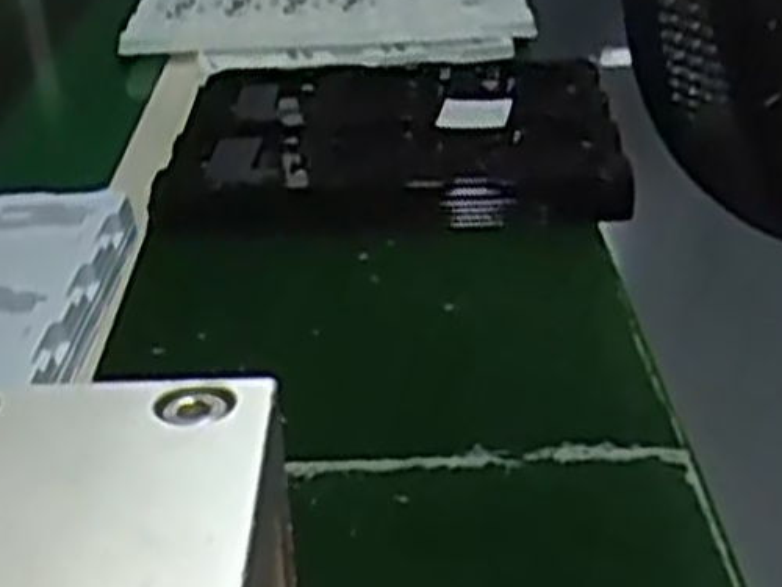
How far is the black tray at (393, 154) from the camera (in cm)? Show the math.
Endpoints: (153, 187), (635, 187)
Physical size ≈ 35.2 cm
Size in the image = 635 - 153 = 482 px
Focal length ≈ 1250 px
Distance = focal length × physical size / size in the image = 1250 × 35.2 / 482 = 91.3 cm
